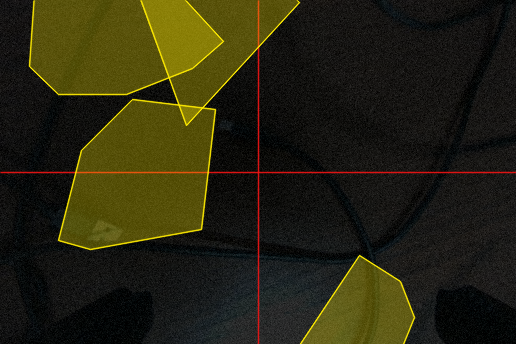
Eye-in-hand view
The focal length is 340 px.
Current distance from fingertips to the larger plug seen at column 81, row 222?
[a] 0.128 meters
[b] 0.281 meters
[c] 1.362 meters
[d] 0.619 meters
[a] 0.128 meters
